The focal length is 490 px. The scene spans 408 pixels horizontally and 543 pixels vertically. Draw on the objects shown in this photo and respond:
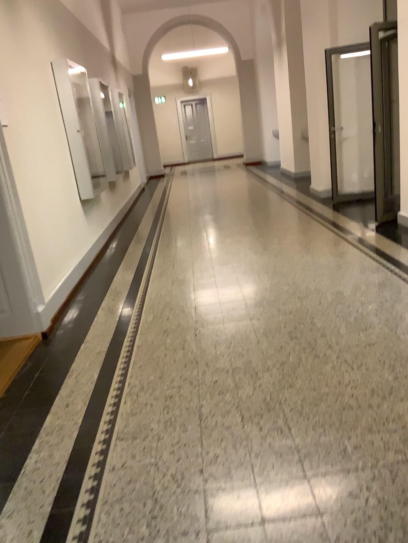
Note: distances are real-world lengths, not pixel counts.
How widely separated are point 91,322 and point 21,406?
1.18 metres

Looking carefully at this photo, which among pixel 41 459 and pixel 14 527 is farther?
pixel 41 459

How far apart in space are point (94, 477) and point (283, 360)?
124 cm

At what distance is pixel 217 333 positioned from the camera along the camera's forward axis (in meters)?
3.30

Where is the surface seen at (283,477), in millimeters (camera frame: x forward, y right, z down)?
(1911, 313, 808)

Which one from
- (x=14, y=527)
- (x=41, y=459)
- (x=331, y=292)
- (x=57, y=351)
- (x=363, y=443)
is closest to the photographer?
(x=14, y=527)

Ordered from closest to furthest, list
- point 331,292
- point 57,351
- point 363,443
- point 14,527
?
point 14,527
point 363,443
point 57,351
point 331,292

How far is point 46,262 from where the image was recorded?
4186 mm

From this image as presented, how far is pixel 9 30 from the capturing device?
13.1ft

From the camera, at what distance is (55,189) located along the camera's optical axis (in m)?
4.68

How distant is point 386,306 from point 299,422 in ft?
4.88

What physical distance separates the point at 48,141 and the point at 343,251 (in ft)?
9.90

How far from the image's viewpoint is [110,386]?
2795mm

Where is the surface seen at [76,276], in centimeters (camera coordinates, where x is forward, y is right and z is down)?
(462, -121, 5)

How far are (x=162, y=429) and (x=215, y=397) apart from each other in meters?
0.35

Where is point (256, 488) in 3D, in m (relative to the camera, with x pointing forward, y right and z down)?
(1.87, 0.20, 0.83)

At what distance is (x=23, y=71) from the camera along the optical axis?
4.19m

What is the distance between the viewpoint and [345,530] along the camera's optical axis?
1642 millimetres

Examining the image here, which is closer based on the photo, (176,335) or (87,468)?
(87,468)

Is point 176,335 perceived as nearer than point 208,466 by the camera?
No

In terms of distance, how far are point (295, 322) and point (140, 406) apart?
1278mm

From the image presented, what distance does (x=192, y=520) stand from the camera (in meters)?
1.76

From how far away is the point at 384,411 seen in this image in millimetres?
2232
